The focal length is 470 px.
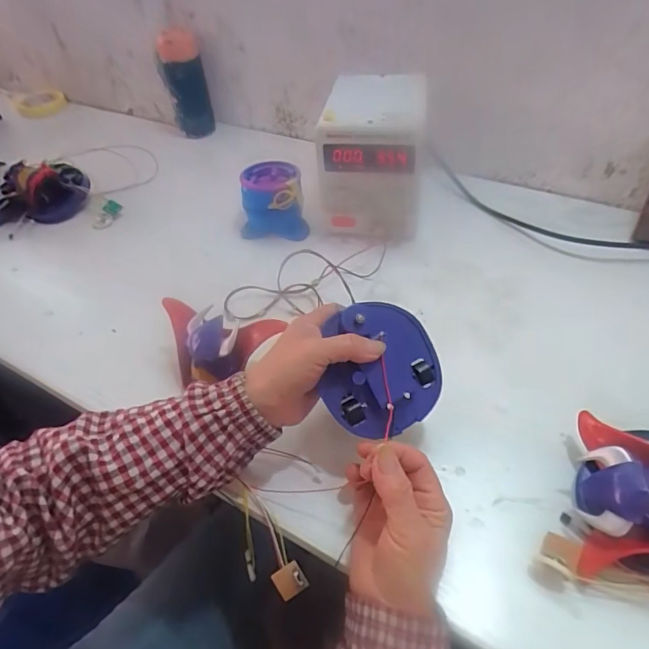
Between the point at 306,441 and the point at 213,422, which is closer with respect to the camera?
the point at 213,422

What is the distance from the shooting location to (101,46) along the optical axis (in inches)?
34.21

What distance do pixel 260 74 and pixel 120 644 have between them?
79.8 cm

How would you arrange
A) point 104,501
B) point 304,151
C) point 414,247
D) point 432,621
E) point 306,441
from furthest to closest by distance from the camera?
point 304,151, point 414,247, point 306,441, point 104,501, point 432,621

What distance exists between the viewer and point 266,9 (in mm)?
690

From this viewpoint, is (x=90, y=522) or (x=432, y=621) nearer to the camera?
(x=432, y=621)

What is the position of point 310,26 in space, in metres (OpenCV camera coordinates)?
(-0.020, -0.415, 0.660)

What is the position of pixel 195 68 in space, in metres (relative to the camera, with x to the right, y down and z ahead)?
(-0.217, -0.430, 0.795)

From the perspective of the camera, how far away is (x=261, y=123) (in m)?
0.853

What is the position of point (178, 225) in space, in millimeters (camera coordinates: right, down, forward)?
(-225, -151, 726)

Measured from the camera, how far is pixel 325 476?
418 millimetres

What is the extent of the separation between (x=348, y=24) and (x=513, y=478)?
60.4cm

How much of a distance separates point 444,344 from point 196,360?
0.858 ft

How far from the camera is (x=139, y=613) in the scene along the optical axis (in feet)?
1.634

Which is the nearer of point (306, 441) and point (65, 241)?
point (306, 441)

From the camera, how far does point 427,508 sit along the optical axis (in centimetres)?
33.4

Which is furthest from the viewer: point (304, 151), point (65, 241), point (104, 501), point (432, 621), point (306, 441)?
point (304, 151)

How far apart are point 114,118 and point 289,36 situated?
0.450 metres

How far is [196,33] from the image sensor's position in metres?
0.793

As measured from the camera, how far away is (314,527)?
388 millimetres

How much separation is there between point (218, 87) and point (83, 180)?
0.296m

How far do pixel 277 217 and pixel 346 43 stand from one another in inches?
11.02

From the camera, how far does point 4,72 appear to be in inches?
41.06
